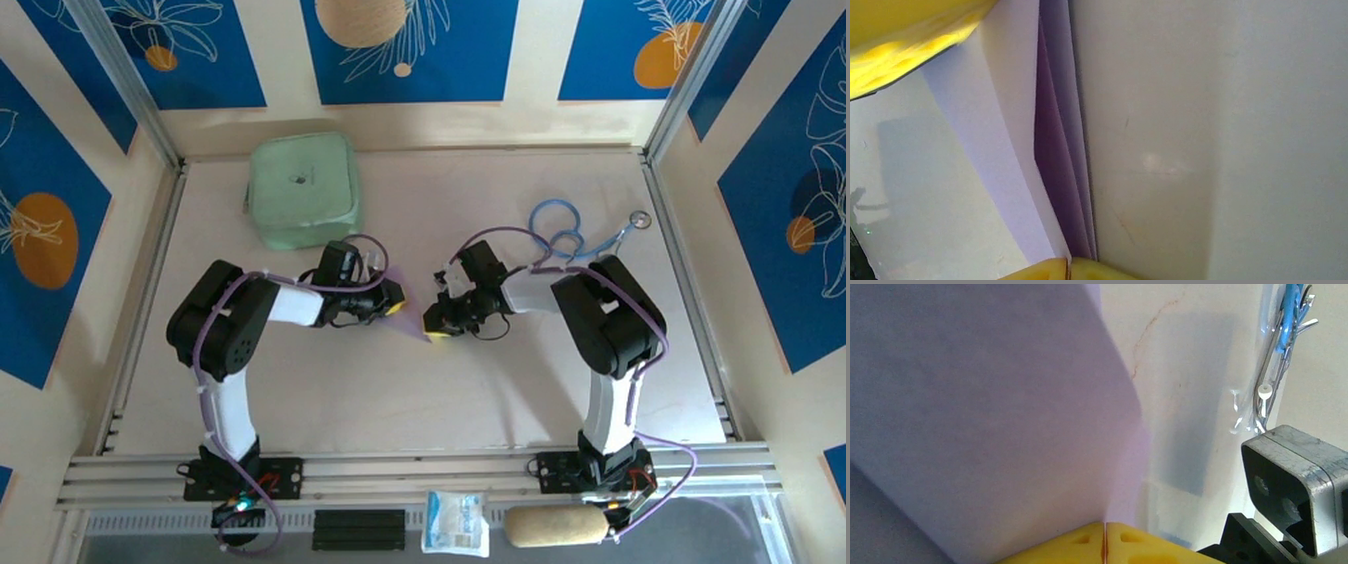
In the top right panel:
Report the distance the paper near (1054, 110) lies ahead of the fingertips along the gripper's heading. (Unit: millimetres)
11
